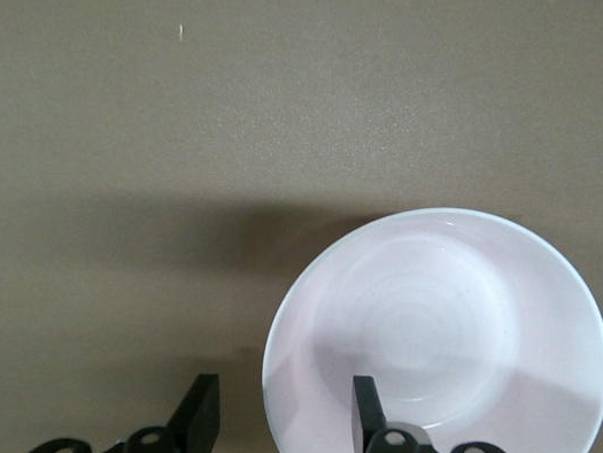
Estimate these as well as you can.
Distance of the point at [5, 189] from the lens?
~19.0 centimetres
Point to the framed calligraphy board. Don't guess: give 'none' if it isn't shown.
none
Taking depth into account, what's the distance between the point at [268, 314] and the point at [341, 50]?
~11.5 centimetres
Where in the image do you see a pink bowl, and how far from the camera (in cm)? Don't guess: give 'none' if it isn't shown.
[458, 316], 19.0 centimetres
